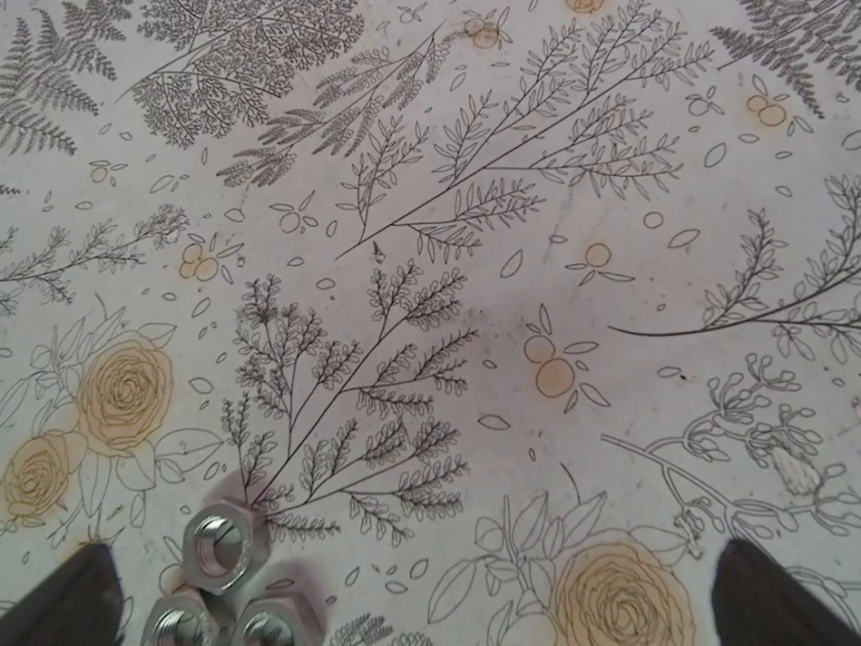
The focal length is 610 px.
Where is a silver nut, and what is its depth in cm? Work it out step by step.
Location: (278, 633)
Edge pixels: (231, 645), (321, 645)
Apparent size = 321 - 231 = 90 px
Real size ~ 2.7 cm
Depth = focal length * real size / apparent size = 610 * 2.7 / 90 = 18.3 cm
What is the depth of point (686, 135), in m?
0.223
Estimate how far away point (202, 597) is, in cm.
19.0
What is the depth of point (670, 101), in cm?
22.9
